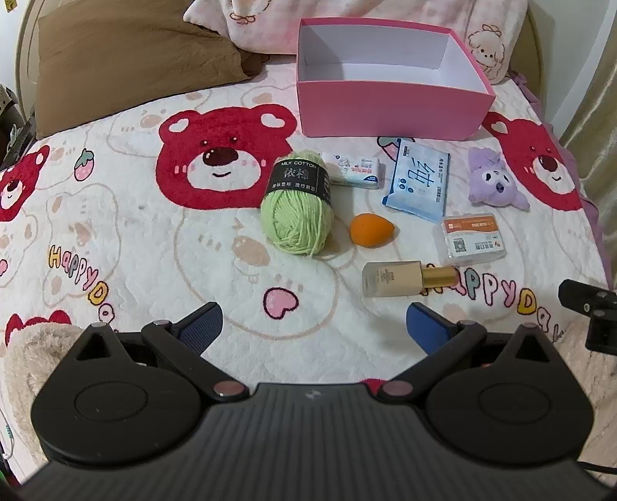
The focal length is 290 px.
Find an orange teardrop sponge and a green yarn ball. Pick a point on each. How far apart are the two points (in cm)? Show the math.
Orange teardrop sponge: at (371, 229), depth ≈ 32.4 cm
Green yarn ball: at (295, 210), depth ≈ 29.4 cm
Difference across the image ≈ 8.7 cm
Depth difference = 32.4 − 29.4 = 3.0 cm
Total distance = √(difference across the image² + depth difference²) = √(8.7² + 3.0²) = 9.2 cm
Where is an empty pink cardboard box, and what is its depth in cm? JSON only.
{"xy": [390, 108], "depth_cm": 35.1}
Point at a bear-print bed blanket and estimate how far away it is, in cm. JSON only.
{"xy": [116, 239], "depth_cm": 35.4}
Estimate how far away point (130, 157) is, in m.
0.418
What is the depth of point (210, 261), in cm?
33.9
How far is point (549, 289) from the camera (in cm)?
29.5
